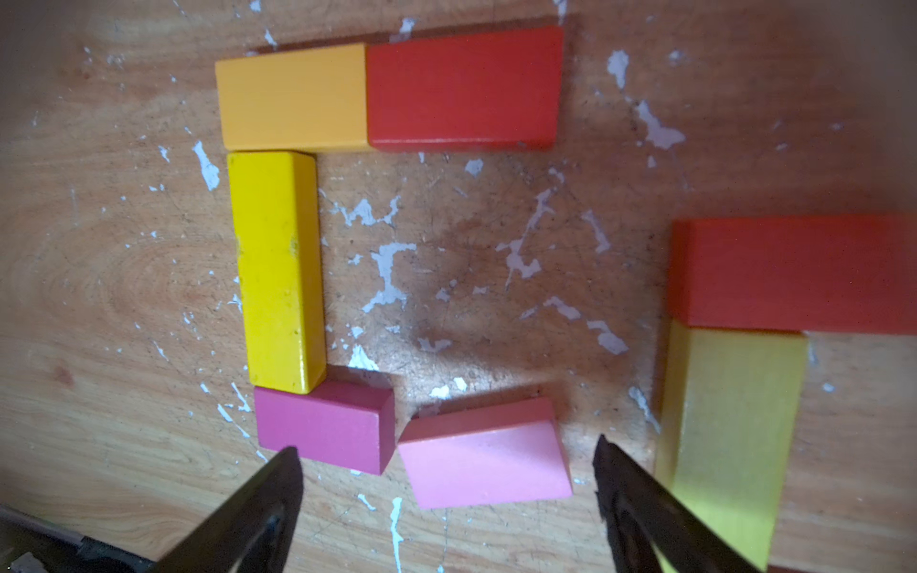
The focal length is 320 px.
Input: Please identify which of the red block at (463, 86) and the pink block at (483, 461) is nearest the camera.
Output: red block
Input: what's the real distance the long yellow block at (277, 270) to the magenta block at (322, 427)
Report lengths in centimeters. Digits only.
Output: 6.3
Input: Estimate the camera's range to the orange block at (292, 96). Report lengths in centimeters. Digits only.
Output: 11.2
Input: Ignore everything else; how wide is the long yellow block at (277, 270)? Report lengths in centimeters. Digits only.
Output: 3.3
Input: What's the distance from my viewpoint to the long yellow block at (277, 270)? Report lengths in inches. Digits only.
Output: 5.0
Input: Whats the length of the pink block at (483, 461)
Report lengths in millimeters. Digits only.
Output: 61
